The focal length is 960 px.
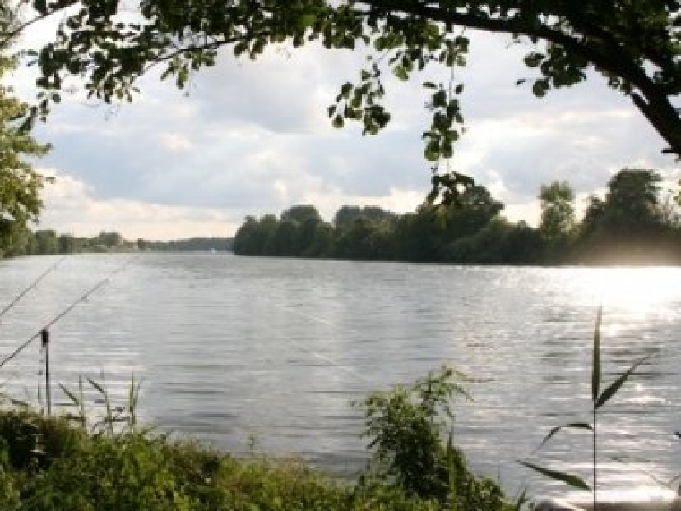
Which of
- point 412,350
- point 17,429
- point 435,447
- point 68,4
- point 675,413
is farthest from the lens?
point 412,350

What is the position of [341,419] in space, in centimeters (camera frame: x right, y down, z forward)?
(1, 376, 2229)

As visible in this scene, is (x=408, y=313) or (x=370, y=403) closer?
(x=370, y=403)

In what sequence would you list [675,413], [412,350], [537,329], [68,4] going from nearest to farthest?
[68,4] < [675,413] < [412,350] < [537,329]

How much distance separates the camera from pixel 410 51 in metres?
7.66

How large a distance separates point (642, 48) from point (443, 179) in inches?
64.4

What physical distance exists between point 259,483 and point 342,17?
4.68m

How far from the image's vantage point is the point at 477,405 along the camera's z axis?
25748 millimetres

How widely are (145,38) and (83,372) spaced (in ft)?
78.8

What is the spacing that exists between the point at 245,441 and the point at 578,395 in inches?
485

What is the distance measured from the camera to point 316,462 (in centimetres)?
1763

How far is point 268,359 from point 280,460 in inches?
746

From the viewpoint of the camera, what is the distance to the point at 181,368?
3070 centimetres

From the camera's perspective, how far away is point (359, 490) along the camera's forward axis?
32.7 feet

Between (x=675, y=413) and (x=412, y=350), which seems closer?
(x=675, y=413)

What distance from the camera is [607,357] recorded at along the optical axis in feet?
127

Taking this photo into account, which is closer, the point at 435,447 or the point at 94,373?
the point at 435,447

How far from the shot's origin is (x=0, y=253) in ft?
80.4

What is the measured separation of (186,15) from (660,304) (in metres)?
68.8

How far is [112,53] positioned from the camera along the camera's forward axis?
6.33 m

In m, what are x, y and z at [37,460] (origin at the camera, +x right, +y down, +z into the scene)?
(-2.86, 1.94, 9.01)

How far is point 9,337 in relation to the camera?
3894 cm

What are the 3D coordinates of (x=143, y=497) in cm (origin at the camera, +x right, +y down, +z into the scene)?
(-141, 173, 689)
